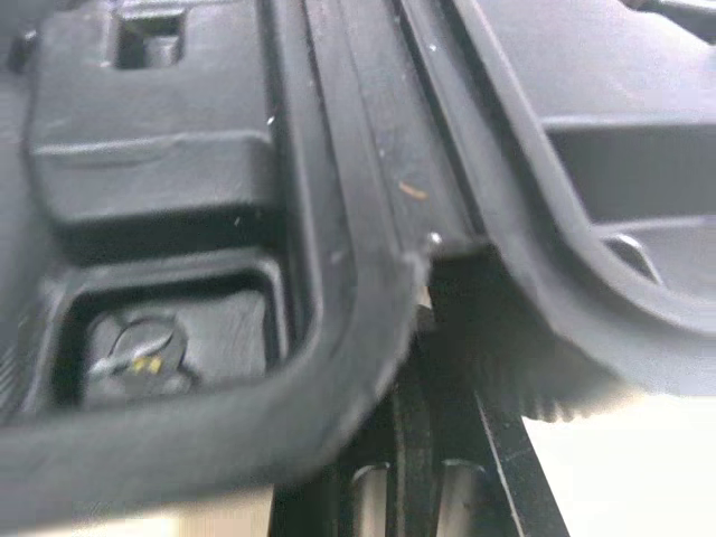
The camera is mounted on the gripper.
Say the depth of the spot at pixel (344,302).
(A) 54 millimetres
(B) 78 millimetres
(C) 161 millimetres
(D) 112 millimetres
(B)

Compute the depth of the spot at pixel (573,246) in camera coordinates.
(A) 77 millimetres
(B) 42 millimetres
(A)

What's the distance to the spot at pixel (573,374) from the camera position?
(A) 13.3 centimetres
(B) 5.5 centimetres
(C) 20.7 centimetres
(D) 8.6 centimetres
(D)

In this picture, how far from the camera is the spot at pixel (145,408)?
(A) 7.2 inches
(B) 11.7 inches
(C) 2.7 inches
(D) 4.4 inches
(C)

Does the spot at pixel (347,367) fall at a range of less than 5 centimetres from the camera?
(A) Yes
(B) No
(B)

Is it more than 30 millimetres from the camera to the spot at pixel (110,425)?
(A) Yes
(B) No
(A)

